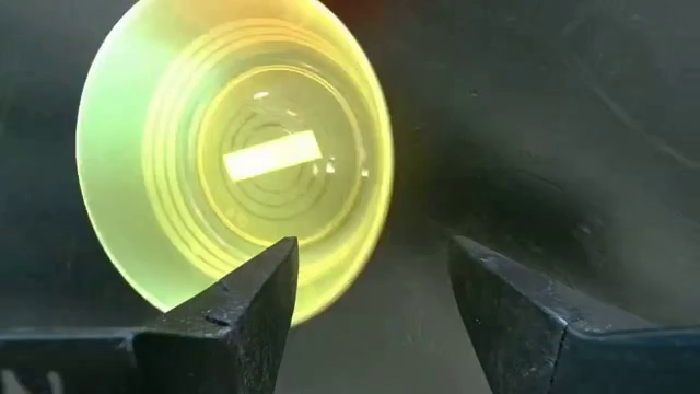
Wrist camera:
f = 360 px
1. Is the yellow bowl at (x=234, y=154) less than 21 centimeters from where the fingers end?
yes
